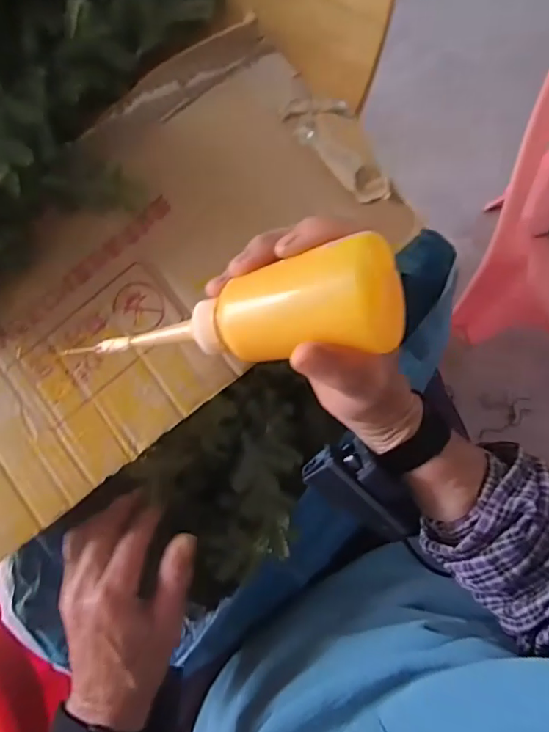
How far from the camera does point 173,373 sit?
336 mm

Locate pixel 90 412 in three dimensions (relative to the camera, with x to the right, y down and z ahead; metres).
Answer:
(-0.123, 0.031, 0.338)

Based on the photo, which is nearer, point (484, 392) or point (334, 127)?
point (334, 127)

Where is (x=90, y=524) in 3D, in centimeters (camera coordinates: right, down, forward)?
(-13.1, 11.4, 36.3)

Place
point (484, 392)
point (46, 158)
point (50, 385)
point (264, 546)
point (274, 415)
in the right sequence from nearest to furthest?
point (46, 158), point (50, 385), point (264, 546), point (274, 415), point (484, 392)

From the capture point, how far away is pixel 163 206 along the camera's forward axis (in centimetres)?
34.3

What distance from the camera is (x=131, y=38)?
328 mm

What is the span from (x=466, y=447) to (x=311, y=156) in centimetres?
21.3

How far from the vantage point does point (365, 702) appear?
297 millimetres

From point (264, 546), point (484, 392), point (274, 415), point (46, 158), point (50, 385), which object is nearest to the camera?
point (46, 158)

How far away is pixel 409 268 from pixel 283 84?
0.184m

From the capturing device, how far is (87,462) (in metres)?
0.335

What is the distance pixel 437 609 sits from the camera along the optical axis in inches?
15.39

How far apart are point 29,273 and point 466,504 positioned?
0.324 metres

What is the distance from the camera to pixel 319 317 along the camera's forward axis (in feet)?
0.738

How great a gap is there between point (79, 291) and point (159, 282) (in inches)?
2.17

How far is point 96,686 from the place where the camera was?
32.2 cm

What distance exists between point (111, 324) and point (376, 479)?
0.201 meters

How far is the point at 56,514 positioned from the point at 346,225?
25.9cm

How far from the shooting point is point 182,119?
34.0cm

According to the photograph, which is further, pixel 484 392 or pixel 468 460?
pixel 484 392

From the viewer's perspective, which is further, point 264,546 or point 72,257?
point 264,546

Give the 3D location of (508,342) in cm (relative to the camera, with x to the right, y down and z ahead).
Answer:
(44.7, -4.4, 97.0)
